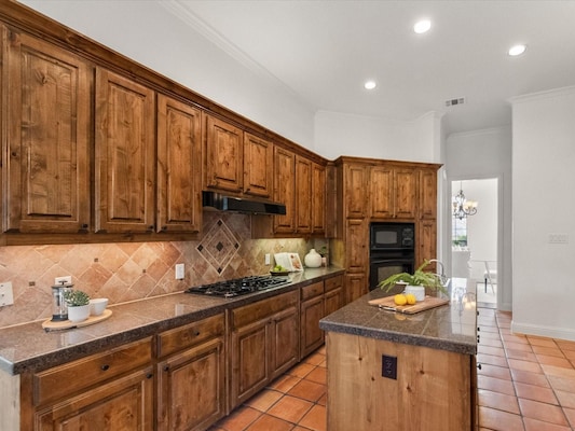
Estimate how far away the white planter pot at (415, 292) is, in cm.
215.6
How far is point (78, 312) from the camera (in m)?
1.644
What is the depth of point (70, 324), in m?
1.630
